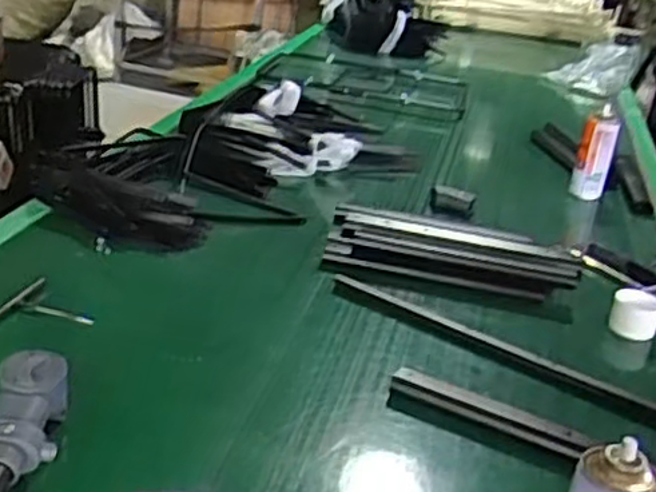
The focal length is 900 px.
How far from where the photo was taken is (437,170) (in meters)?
1.795

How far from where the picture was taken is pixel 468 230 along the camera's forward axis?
4.888 feet

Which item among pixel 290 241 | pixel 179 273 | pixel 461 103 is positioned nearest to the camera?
pixel 179 273

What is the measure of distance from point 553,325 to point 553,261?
0.165 meters

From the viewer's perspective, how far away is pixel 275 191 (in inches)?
61.40

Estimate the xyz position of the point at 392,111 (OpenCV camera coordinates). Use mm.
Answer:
(157, -329, 2213)

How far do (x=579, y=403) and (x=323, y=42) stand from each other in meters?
1.882

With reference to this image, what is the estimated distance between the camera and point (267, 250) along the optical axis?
1370mm

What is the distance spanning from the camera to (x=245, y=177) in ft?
5.008

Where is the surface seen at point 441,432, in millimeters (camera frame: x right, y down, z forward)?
(125, 205, 994)

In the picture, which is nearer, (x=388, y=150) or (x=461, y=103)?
(x=388, y=150)

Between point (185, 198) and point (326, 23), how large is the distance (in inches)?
64.77

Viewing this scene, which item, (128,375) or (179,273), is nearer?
(128,375)

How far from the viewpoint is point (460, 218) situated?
1.569 meters

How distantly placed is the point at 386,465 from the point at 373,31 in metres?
2.058

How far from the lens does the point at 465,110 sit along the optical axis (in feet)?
7.625

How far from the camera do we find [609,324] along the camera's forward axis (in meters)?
1.285

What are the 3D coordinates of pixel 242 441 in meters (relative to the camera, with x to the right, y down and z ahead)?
(-0.091, 0.207, 0.952)

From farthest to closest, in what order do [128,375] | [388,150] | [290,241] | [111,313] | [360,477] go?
[388,150], [290,241], [111,313], [128,375], [360,477]

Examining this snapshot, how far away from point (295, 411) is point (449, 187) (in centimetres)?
76.7

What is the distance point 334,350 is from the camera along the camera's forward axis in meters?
1.130

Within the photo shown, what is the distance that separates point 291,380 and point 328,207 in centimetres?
58.3

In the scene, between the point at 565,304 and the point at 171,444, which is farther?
the point at 565,304
